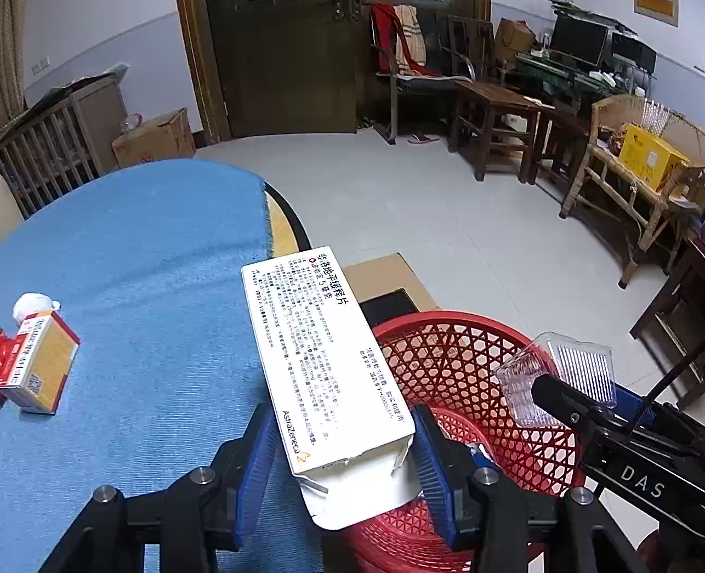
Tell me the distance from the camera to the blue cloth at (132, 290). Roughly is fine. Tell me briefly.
Somewhere near 30cm.
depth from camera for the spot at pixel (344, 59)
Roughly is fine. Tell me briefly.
It's about 197cm away.
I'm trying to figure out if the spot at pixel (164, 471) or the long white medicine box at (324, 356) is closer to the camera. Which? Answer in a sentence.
The long white medicine box at (324, 356) is the nearer one.
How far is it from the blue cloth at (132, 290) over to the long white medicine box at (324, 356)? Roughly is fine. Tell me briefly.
Somewhere around 28cm.
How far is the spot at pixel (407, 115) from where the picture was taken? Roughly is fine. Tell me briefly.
Around 239cm.
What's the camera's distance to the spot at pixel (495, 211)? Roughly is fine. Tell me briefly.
155cm, roughly.
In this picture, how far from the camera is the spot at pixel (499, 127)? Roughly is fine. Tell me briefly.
I'd estimate 178cm.
